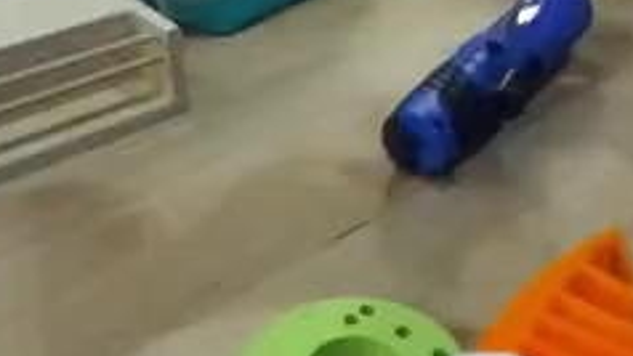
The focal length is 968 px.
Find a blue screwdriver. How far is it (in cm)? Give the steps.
Pixel: (488, 80)
Endpoints: (460, 45), (521, 111)
Span in pixels = √((521 - 460)² + (111 - 45)²) = 90 px
Real span ≈ 5.0 cm
Distance from the camera = focal length × real span / span in pixels = 968 × 5.0 / 90 = 53.8 cm
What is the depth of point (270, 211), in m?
0.476
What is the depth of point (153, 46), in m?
0.521
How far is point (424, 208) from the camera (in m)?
0.485
